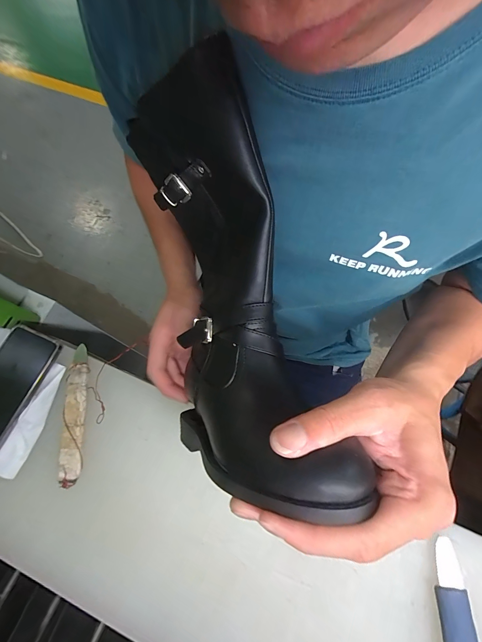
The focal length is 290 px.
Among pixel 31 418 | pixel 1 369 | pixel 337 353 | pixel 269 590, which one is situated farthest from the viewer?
pixel 337 353

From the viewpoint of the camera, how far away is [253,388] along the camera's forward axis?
0.731ft

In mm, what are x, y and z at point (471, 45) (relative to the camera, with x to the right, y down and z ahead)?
(113, -135, 141)

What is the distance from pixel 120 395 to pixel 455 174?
39.4cm

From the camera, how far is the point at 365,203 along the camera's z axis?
215 mm

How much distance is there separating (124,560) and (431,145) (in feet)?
1.605

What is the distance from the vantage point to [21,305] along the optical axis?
453 millimetres

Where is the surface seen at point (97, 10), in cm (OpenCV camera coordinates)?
(-10.6, -23.0, 21.3)

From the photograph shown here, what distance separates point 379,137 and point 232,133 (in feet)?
0.304

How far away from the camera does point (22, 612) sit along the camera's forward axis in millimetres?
516

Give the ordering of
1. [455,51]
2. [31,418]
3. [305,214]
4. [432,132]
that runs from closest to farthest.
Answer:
[455,51] → [432,132] → [305,214] → [31,418]

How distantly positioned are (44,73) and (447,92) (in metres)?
2.874

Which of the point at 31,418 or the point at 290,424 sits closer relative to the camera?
the point at 290,424

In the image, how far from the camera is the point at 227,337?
0.237 m

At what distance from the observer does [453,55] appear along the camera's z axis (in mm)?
145

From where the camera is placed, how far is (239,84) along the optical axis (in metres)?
0.181

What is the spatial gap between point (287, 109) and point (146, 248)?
1.445m

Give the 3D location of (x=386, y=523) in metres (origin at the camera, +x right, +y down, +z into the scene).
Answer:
(0.072, 0.101, 0.143)

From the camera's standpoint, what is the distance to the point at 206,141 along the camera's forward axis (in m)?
0.202

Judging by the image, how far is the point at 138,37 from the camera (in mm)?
211

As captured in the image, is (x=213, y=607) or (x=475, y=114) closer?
(x=475, y=114)

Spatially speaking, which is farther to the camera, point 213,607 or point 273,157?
point 213,607

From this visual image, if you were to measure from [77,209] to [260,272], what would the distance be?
1.493 m
